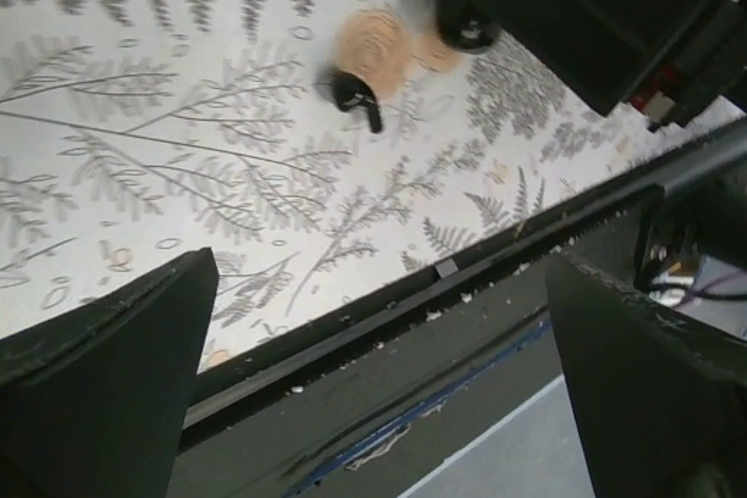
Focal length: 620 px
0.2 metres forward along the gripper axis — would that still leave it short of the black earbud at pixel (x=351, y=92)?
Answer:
No.
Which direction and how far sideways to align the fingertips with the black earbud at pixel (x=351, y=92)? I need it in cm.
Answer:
I need to move sideways to line up with the black earbud at pixel (x=351, y=92), and the move is 1.1 centimetres left.
